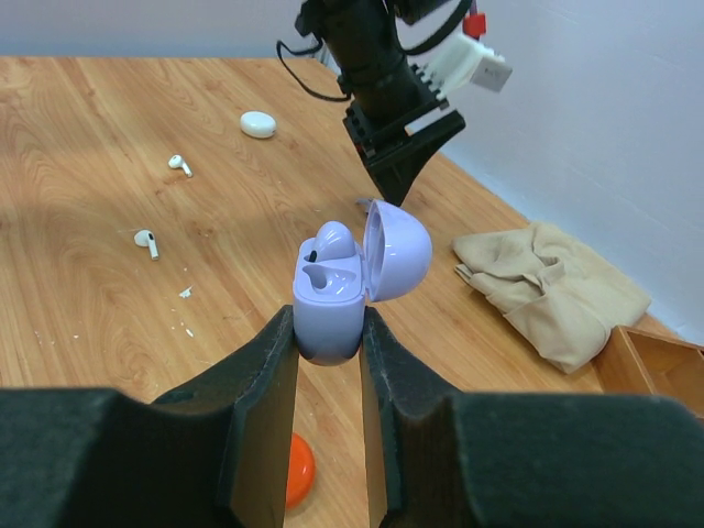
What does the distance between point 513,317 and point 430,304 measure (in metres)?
0.08

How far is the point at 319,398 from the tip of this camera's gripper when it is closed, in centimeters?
20.0

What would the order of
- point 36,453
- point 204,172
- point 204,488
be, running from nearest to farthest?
point 36,453 → point 204,488 → point 204,172

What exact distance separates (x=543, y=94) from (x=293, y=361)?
0.60 m

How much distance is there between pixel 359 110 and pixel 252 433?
39.3cm

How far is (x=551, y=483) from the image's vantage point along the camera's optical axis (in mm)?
30

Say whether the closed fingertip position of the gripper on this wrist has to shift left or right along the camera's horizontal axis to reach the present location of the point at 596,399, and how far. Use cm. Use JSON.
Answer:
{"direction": "right", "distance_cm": 2.7}

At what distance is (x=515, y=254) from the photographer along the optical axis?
1.556 ft

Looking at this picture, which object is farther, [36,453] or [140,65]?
[140,65]

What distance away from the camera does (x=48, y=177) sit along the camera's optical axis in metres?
0.42

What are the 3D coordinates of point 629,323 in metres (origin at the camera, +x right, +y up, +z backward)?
(0.314, -0.070, -0.473)

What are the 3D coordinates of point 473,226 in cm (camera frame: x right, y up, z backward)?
(16.7, 4.7, -57.1)

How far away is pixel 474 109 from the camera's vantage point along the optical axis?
0.67 metres

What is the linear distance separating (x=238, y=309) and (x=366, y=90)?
22.1cm

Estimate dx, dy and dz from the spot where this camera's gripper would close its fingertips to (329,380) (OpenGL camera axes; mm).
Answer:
(-9, -76, -194)

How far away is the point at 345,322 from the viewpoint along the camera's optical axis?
0.380 ft

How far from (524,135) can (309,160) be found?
0.32m

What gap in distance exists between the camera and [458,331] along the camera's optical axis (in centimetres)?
42.0

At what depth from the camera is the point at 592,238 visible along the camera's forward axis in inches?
23.29

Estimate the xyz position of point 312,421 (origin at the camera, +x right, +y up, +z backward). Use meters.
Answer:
(-0.026, -0.118, -0.314)

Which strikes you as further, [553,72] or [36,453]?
[553,72]

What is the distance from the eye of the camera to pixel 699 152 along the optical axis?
478 millimetres

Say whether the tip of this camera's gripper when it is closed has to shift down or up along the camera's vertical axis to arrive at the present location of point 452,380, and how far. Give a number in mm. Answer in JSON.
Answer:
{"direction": "down", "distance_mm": 85}

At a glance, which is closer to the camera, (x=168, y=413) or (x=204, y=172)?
(x=168, y=413)

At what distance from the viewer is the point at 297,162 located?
22.40 inches

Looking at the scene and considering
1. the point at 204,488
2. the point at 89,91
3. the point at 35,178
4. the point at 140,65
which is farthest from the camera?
the point at 140,65

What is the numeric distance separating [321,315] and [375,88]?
30.4 centimetres
